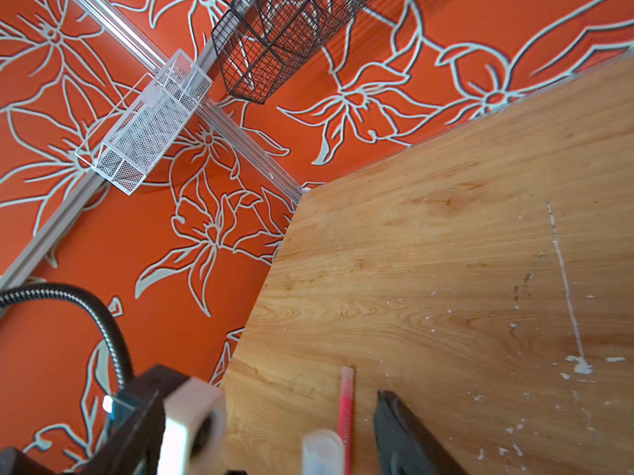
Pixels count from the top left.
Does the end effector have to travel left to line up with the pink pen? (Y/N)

N

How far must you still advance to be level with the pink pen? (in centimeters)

19.9

